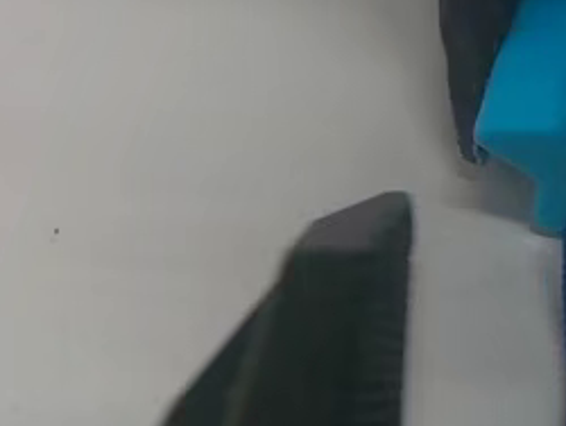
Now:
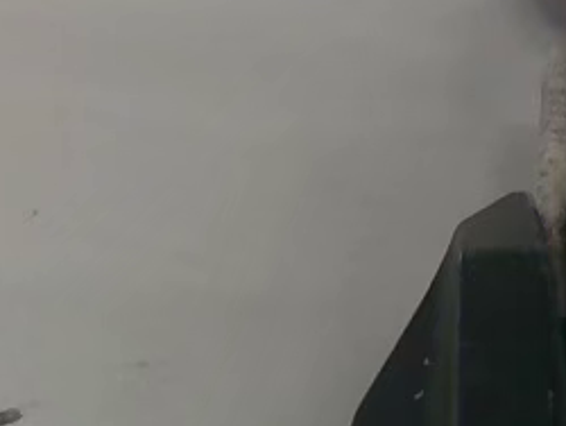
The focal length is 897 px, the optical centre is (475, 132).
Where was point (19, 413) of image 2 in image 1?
out of view
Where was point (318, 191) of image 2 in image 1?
[360, 186]
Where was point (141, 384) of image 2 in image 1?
hidden
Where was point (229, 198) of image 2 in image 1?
[263, 200]
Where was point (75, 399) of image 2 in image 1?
out of view
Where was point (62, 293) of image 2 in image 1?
[90, 320]
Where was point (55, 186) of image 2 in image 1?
[76, 198]
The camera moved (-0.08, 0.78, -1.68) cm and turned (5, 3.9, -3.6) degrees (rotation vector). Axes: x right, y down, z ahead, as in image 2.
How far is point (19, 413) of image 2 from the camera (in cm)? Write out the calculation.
Match in image 1: out of view, so can't triangulate
Depth by eye ≈ 11.4 cm
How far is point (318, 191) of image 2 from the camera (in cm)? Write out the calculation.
Match in image 1: (360, 186)
Lens distortion: small
With the camera's turn undone = (360, 186) rotated by (-5, -3.9, 3.6) degrees = (290, 257)
Shift in y = 257 − 191 = 66 px
Pixels from centre = 257 − 132 = 125 px
Depth = (focal length × move down − pixels from centre × move ahead) ÷ shift = (897 × 0.78 − 125 × (-1.68)) ÷ 66 = (699.66 − (-210)) ÷ 66 = 909.66 ÷ 66 = 13.8 cm
